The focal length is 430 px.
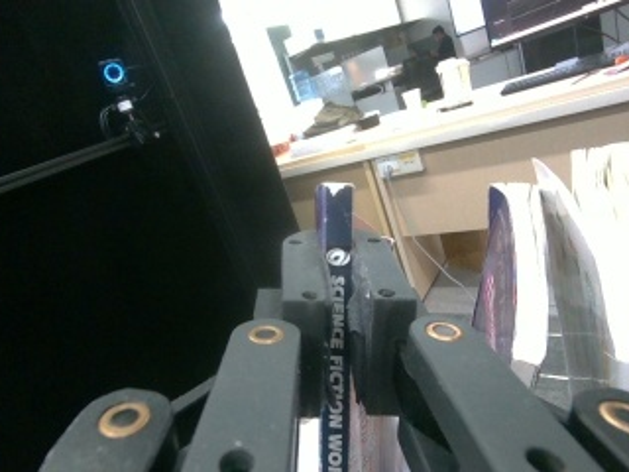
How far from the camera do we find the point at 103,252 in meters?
1.303

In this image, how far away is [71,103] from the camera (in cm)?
127.1

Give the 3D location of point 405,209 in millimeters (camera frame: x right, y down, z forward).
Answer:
(348, -102, 1658)

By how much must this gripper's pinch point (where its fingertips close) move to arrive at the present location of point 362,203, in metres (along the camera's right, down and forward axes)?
(0.187, -0.139, 1.614)

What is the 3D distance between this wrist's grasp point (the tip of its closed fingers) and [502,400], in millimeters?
60

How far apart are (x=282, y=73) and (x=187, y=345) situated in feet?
12.385

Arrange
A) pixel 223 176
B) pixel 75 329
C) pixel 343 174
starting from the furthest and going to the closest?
pixel 343 174
pixel 223 176
pixel 75 329

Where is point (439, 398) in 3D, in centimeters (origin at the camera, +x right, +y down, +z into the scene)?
(1.8, 2.3, 6.2)

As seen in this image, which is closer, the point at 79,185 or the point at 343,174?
the point at 79,185

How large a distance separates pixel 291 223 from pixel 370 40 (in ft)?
11.420

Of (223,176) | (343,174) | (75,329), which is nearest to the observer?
(75,329)

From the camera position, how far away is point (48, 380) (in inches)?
45.28

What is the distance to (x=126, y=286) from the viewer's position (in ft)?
4.463

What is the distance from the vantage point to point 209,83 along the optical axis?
1.421m

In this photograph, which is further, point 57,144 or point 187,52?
point 187,52

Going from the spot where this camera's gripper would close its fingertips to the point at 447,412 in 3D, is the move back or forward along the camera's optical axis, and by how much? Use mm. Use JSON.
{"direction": "back", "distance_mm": 54}

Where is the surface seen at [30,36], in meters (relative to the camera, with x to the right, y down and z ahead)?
(-0.827, -0.581, 1.191)

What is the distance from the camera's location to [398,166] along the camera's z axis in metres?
1.577

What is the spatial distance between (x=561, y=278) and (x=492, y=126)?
1254 mm

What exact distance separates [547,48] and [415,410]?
2.117 meters

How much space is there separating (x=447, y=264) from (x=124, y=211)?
1398 millimetres

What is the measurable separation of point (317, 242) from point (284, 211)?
1482 millimetres

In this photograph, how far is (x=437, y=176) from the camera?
1.526 metres

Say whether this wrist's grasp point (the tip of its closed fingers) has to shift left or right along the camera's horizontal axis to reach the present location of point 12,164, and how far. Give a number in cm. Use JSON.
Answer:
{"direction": "left", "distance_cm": 83.9}

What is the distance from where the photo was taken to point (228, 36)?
134.2 cm

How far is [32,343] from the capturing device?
112.5cm

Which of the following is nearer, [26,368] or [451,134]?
[26,368]
